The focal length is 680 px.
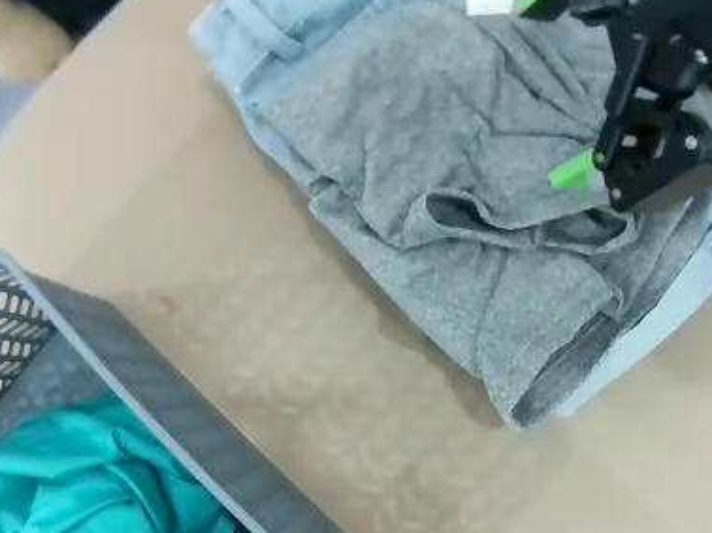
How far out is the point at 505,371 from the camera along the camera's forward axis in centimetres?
33.5

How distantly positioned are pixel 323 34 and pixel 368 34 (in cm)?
2.6

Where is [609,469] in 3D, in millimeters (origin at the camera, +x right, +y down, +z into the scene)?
(161, 127, 400)

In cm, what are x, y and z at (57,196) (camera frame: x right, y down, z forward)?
(-19.8, -4.9, 42.5)

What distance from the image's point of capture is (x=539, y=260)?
349 millimetres

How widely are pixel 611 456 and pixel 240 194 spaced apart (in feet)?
0.938

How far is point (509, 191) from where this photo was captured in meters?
0.351

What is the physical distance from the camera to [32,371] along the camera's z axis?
0.409m

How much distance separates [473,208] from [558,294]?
0.063 meters

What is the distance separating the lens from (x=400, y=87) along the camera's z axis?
1.176 feet

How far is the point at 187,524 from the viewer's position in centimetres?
36.6

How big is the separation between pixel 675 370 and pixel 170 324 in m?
0.323

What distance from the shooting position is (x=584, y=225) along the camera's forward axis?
355 millimetres

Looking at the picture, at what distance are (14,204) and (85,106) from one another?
0.082 metres

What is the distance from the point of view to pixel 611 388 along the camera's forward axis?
40.6cm

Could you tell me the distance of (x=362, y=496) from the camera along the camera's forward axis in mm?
402

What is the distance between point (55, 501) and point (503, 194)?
0.296 meters

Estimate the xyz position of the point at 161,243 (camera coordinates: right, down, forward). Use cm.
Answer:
(-12.3, -1.5, 42.0)
